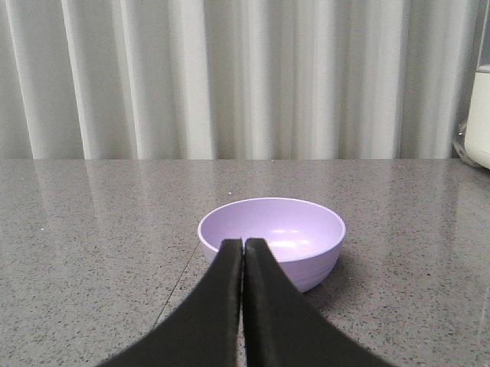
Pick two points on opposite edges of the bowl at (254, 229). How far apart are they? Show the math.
Actual size ≈ 13.3 cm
Endpoints: (208, 214), (338, 257)
Size in pixels = √((338 − 208)² + (257 − 214)²) = 137 px
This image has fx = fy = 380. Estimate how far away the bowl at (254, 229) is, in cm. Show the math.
Distance from the camera = focal length × actual size ÷ size in pixels = 380 × 13.3 ÷ 137 = 36.9 cm
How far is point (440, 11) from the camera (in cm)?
69.7
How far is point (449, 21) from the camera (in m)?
0.689
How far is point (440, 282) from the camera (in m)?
0.351
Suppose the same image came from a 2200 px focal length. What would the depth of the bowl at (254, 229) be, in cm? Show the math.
Distance from the camera = focal length × actual size ÷ size in pixels = 2200 × 13.3 ÷ 137 = 213.6 cm
